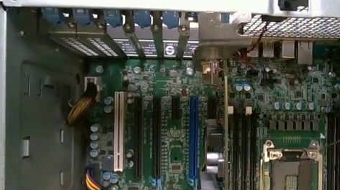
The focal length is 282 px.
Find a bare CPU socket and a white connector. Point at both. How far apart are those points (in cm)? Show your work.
Bare CPU socket: at (291, 178), depth ≈ 32.7 cm
White connector: at (118, 131), depth ≈ 30.3 cm
Offset across the image ≈ 20.4 cm
Depth offset = 32.7 − 30.3 = 2.4 cm
Distance = √(offset across the image² + depth offset²) = √(20.4² + 2.4²) = 20.5 cm
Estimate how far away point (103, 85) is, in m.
0.313
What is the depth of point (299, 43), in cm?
29.9
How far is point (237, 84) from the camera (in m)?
0.322
